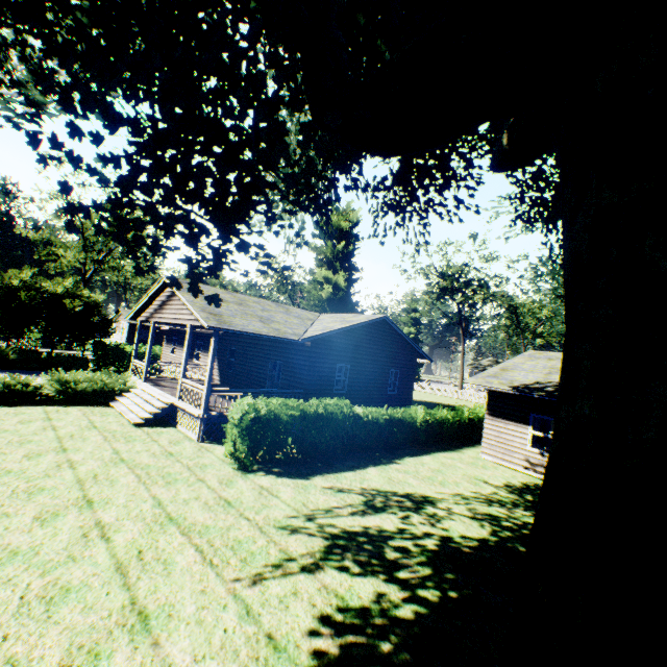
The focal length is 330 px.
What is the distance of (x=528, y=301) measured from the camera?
2990 inches

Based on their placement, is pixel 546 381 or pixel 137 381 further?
pixel 137 381

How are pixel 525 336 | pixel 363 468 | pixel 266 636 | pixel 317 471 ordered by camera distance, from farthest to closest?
pixel 525 336 > pixel 363 468 > pixel 317 471 > pixel 266 636

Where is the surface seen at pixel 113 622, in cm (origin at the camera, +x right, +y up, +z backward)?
(-308, -404, -466)

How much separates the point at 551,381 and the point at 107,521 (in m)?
16.3

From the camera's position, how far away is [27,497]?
7480 millimetres

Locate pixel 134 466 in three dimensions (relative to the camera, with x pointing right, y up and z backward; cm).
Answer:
(-590, -395, -991)

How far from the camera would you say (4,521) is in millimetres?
6535

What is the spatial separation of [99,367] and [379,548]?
95.1 feet

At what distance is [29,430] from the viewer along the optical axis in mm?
11641

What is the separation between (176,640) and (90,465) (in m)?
7.01

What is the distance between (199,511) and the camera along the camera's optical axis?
7910mm

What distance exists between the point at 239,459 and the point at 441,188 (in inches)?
416

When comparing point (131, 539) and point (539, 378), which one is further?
point (539, 378)

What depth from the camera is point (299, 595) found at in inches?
223

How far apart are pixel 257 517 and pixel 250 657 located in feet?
11.9

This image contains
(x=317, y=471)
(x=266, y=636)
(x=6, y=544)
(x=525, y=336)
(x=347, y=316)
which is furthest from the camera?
(x=525, y=336)

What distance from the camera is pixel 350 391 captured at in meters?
18.9

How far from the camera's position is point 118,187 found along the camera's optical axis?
3.97 metres

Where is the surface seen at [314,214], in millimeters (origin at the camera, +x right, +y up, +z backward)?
(-580, 3589, -10031)

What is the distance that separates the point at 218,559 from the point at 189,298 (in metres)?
10.7

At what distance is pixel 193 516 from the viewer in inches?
301
